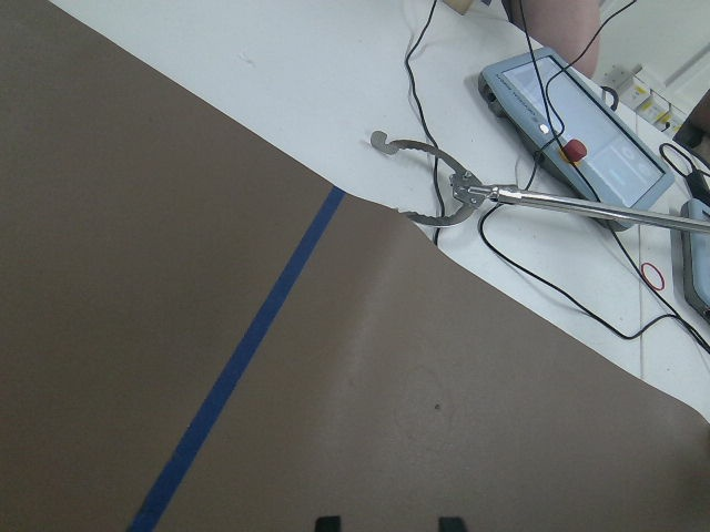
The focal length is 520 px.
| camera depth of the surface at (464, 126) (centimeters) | 69 |
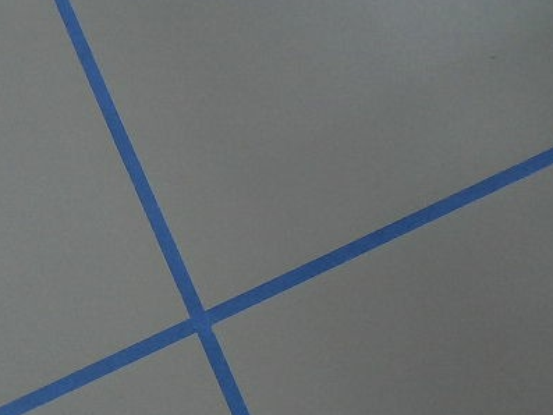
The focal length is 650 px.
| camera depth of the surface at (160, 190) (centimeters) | 44 |
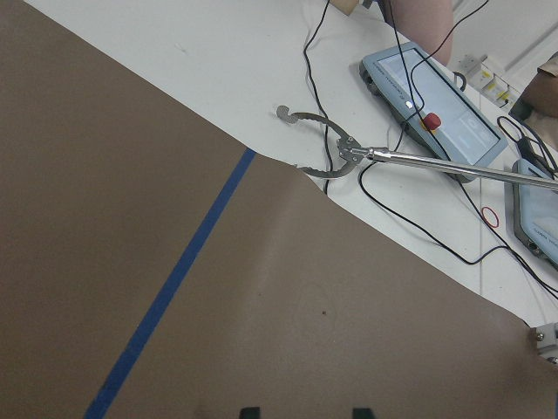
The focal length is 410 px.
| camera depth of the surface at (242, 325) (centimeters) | 30 |
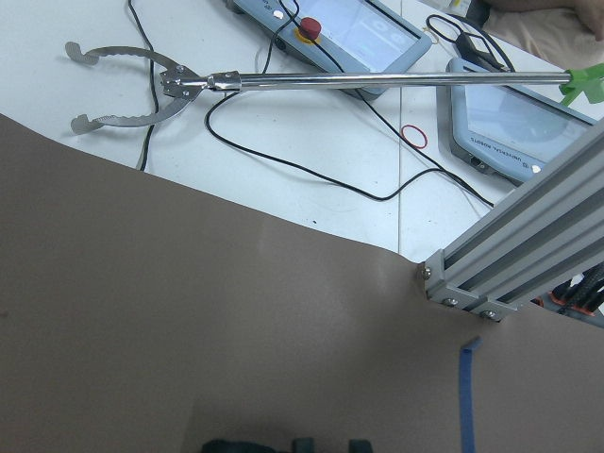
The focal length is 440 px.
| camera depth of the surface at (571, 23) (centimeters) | 106 |
